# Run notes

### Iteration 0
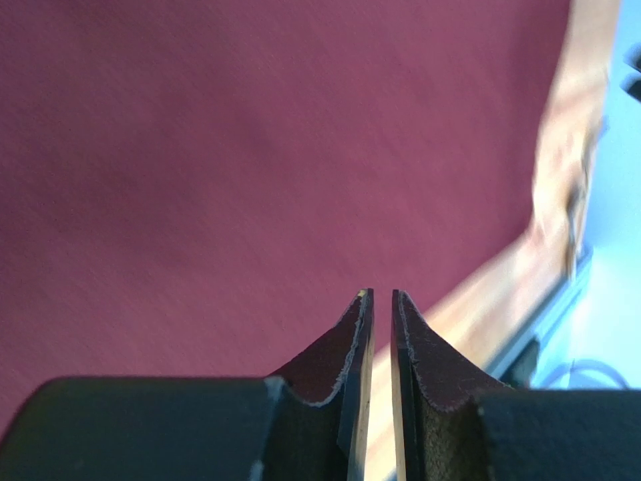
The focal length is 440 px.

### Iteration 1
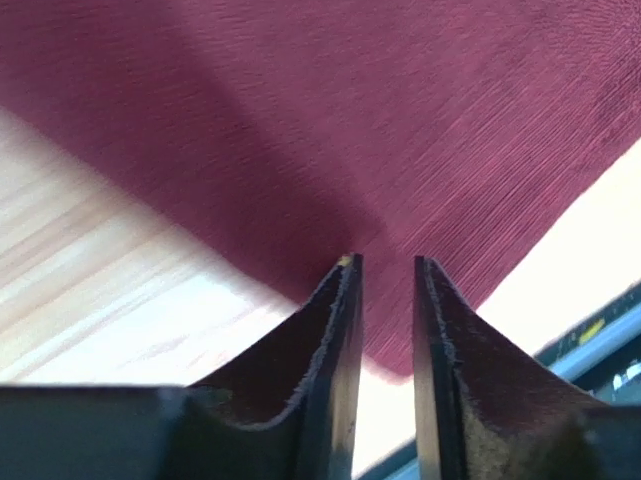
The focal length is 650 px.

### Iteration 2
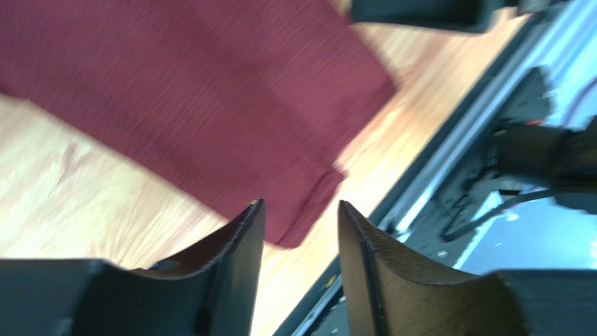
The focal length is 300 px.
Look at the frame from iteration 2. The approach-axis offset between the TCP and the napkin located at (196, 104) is 7 centimeters.
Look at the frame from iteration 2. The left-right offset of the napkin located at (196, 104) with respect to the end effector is 7 centimeters left.
